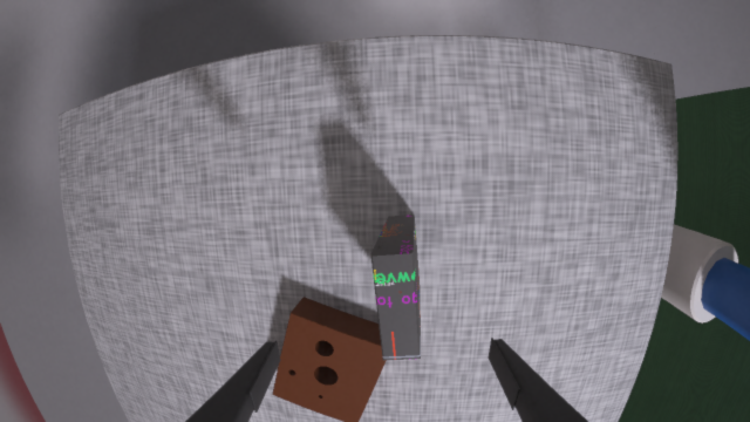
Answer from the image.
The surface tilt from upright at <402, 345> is 90 deg.
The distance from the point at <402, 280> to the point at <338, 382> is 6 inches.
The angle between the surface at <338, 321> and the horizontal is 90 deg.
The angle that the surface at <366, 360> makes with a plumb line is 90 deg.
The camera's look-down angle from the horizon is 78 deg.
